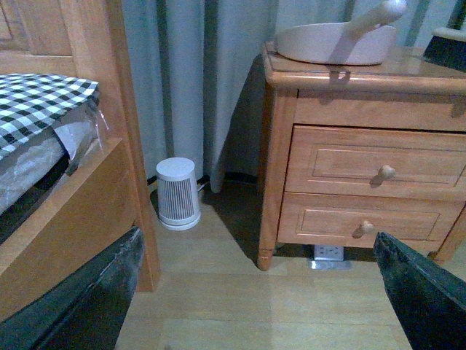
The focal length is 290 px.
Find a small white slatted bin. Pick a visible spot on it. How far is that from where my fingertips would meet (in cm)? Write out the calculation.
Where the fingertips would meet: at (258, 240), depth: about 10.2 cm
Small white slatted bin: at (177, 194), depth: about 84.6 cm
Ahead = object depth - fingertip depth = 84.6 - 10.2 = 74.4 cm
Right of the fingertips: about -17.0 cm
Down from the fingertips: about 2.3 cm
Straight-line distance = sqrt(ahead^2 + right^2 + down^2) = sqrt(74.4^2 + (-17.0)^2 + 2.3^2) = 76.4 cm
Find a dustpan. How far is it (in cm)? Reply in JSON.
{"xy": [335, 40], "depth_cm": 50.6}
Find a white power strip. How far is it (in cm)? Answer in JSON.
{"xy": [329, 254], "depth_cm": 79.5}
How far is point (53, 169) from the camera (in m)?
0.372
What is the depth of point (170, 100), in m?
0.886
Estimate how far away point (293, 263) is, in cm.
78.2
